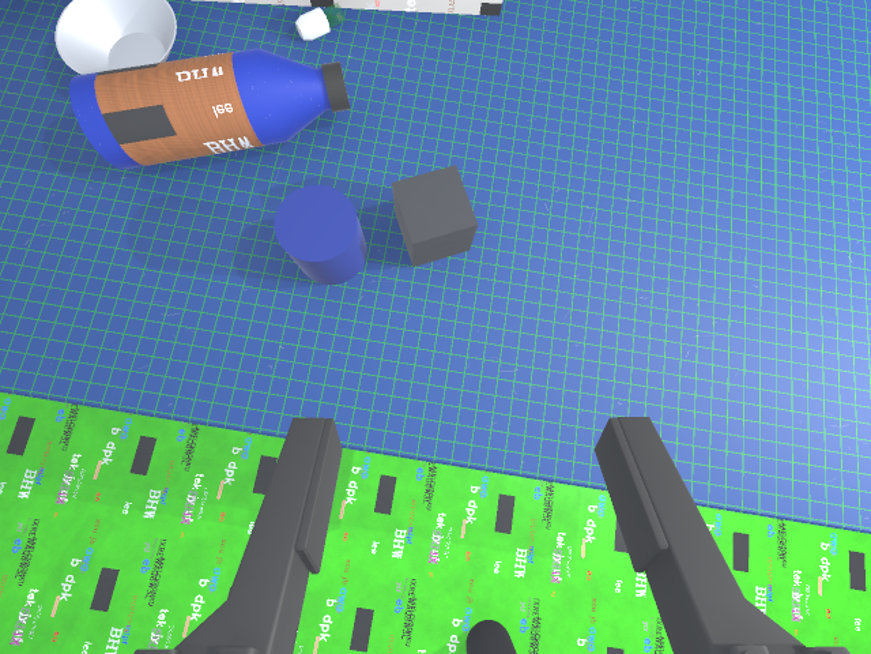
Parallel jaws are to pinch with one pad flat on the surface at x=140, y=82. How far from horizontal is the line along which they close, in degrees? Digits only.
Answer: 90
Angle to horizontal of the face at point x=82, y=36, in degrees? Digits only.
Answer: 48
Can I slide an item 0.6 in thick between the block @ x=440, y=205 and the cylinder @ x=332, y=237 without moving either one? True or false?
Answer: True.
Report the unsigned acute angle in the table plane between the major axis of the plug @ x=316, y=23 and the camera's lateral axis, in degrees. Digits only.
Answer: 32
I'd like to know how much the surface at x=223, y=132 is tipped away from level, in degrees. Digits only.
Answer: 75
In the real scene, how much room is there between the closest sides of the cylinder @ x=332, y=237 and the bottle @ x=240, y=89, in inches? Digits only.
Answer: 2.2
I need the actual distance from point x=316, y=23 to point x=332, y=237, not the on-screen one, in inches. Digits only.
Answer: 7.8
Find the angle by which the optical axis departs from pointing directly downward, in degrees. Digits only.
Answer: 11
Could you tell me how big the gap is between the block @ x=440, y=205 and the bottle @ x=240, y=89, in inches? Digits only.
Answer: 3.0
